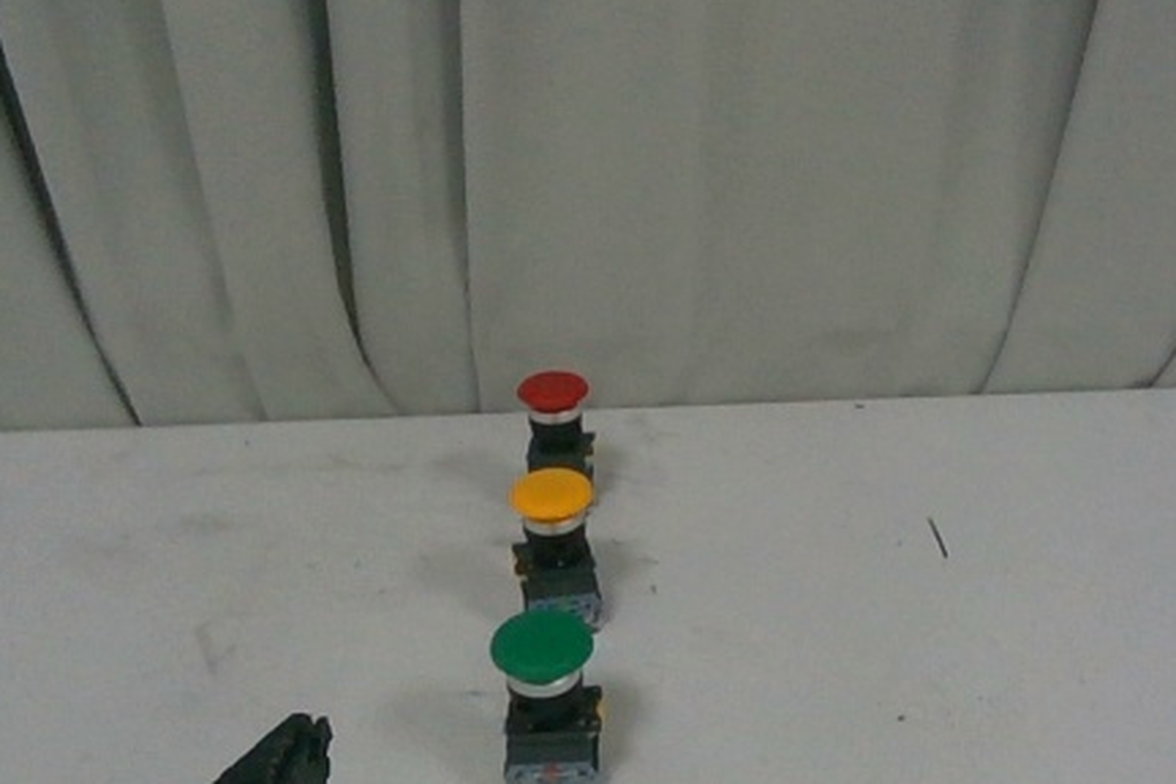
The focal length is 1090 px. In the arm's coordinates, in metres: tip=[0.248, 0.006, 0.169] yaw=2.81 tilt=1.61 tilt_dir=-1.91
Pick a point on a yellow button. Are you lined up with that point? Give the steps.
Yellow button: at (559, 540)
Spot straight below the gripper: below the picture
Gap right in the picture ~ -0.050 m
Gap up in the picture ~ 0.348 m
Picture right, in the arm's axes = (cos(yaw), sin(yaw)) = (cos(2.81), sin(2.81)) = (-0.946, 0.326)
Picture up, in the arm's axes = (-sin(yaw), cos(yaw)) = (-0.326, -0.946)
Move = gap right * picture right + gap up * picture up = -0.050 * (-0.946, 0.326) + 0.348 * (-0.326, -0.946) = (-0.066, -0.346) m
Target = tip + move = (0.248, 0.006) + (-0.066, -0.346) = (0.182, -0.340) m
Length of the move = sqrt((-0.066)**2 + (-0.346)**2) = 0.352 m
Lined up (within 0.02 m)? 0.352 >= 0.02, so no
